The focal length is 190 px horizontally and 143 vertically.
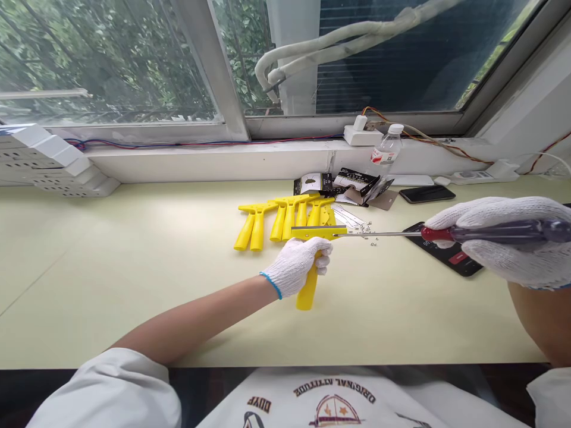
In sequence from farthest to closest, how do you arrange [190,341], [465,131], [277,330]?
[465,131] → [277,330] → [190,341]

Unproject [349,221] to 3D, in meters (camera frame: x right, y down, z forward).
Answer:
(0.170, 0.028, 0.489)

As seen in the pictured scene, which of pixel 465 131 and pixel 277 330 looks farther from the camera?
pixel 465 131

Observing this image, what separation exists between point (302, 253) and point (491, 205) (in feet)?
0.709

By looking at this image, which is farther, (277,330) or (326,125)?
(326,125)

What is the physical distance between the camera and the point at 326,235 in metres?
0.324

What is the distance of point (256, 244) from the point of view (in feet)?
1.481

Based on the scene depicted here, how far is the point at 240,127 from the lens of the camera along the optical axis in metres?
0.560

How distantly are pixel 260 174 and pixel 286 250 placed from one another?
0.404 m

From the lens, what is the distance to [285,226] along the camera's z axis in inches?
18.52

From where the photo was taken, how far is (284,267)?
0.272 metres

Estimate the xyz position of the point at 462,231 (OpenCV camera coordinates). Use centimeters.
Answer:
(15.6, 2.1, 15.4)

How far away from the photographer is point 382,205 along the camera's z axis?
20.85 inches

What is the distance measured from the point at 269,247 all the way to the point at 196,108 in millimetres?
533

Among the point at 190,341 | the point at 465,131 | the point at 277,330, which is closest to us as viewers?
the point at 190,341

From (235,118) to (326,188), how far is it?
36.2 cm

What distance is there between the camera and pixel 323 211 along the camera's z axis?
1.680 feet

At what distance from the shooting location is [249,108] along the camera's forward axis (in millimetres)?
1060

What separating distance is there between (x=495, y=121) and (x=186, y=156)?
87.9cm

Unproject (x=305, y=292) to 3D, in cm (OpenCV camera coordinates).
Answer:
(3.4, 17.9, 32.0)

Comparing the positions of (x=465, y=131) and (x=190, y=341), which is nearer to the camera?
(x=190, y=341)

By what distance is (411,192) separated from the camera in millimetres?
677

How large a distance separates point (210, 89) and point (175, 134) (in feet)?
0.652
